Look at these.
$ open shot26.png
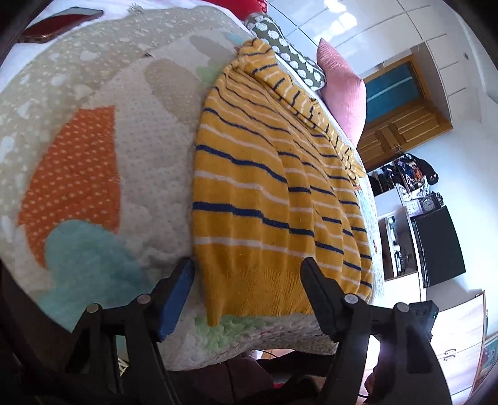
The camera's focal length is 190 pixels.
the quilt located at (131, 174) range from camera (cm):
9.2
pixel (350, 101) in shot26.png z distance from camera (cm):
55.6
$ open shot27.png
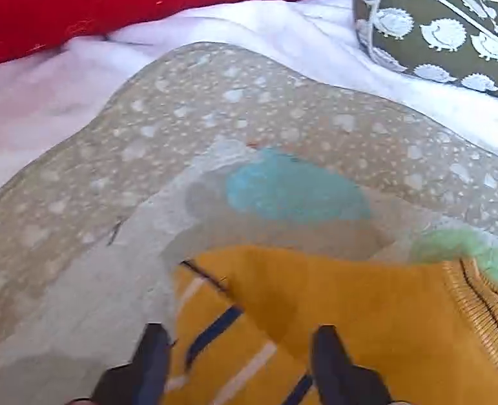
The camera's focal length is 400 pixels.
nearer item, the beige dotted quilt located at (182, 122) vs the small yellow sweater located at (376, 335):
small yellow sweater
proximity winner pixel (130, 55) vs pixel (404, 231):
pixel (404, 231)
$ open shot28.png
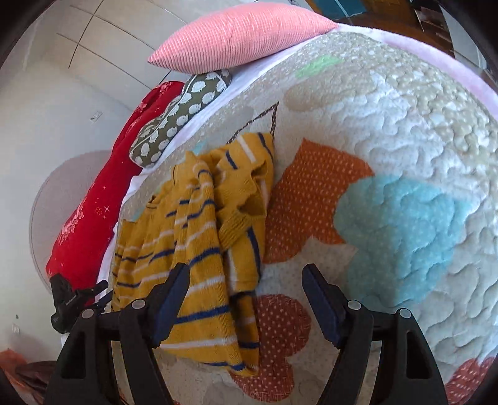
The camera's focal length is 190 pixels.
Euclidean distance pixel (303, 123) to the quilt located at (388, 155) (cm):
9.7
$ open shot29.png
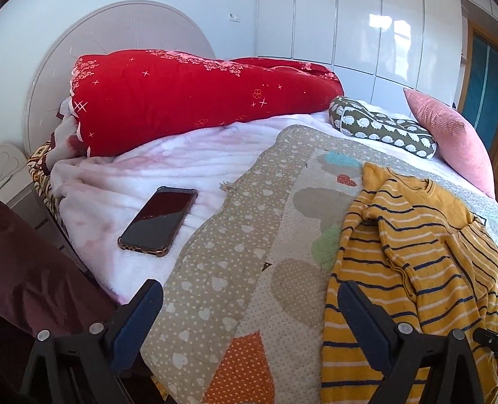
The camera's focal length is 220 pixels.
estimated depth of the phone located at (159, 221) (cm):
30.1
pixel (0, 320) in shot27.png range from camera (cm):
18.2
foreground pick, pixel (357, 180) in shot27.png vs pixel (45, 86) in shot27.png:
pixel (357, 180) in shot27.png
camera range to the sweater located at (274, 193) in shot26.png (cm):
14.4
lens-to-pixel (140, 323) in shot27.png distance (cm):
18.9
